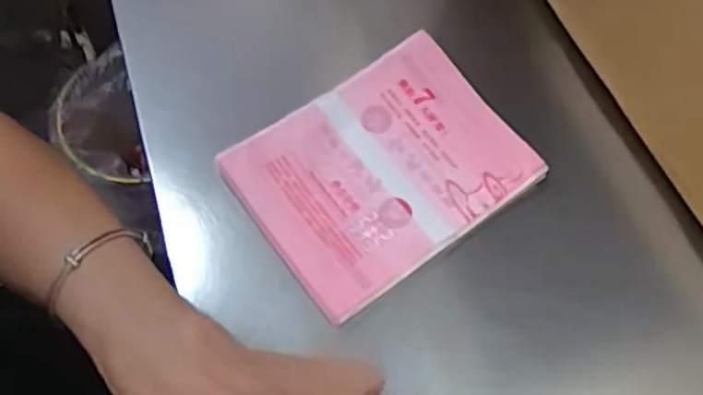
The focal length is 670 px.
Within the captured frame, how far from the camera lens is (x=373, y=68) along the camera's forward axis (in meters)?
0.436

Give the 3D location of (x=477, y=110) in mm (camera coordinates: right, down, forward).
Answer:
(81, -56, 433)

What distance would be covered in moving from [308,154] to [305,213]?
38mm

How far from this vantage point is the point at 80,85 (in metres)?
0.947

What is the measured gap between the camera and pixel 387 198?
1.322ft

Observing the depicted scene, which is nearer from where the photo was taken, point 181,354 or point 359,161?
point 181,354

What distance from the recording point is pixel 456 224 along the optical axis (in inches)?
15.86

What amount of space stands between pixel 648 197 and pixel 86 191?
1.506ft

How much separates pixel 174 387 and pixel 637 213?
17.63 inches

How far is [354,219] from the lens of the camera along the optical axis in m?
0.399

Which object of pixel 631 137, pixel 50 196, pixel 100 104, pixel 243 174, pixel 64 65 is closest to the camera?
pixel 50 196

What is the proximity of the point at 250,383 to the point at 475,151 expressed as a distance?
0.206 meters

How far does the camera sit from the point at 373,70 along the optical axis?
435 millimetres

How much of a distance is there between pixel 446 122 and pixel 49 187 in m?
0.238

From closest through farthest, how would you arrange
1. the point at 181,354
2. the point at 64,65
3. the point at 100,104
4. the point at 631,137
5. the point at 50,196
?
the point at 181,354, the point at 50,196, the point at 631,137, the point at 100,104, the point at 64,65

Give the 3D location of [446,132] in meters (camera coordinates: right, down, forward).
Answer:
(0.061, -0.042, 0.429)

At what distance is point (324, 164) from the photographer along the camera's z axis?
0.409 metres

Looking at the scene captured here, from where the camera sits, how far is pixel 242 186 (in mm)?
397

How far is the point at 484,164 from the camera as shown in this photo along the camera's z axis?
42.0 cm

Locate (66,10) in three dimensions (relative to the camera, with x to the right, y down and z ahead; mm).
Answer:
(-421, -277, 991)

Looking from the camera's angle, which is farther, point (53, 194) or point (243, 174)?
point (243, 174)

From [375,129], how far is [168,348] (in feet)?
0.637

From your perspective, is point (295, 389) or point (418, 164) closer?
point (295, 389)
